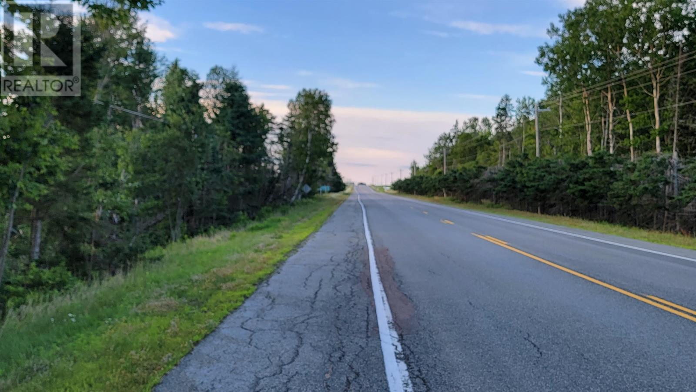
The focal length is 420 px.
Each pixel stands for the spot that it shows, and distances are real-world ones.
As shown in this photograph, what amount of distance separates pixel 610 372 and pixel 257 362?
3105 mm

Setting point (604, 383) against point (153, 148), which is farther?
point (153, 148)

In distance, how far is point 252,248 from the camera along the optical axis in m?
12.0

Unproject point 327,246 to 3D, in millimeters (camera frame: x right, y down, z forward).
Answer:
(-601, 1469, 12281)

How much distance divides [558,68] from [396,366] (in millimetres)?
39429

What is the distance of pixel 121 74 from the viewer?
777 inches

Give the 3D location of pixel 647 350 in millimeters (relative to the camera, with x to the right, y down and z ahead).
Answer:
(2868, 1481, 4035)

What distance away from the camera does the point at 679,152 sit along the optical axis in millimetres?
31203

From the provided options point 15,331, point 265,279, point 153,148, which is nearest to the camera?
point 15,331

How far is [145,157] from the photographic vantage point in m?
21.0

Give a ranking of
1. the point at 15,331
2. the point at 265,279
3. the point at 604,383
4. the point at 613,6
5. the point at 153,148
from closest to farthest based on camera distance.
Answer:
the point at 604,383 → the point at 15,331 → the point at 265,279 → the point at 153,148 → the point at 613,6

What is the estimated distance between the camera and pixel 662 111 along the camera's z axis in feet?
103

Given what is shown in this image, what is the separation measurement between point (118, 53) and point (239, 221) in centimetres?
1510

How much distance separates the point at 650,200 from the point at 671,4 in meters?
19.9

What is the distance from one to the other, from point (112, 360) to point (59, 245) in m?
12.7

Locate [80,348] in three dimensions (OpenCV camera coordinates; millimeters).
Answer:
(-2815, 1601, 4438)

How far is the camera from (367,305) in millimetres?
5910

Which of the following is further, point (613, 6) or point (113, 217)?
point (613, 6)

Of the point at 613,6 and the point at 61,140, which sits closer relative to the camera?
the point at 61,140

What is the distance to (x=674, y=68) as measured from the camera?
98.1 feet

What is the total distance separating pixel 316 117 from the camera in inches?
1719

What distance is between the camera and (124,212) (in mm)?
15055

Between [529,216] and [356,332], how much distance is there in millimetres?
22368
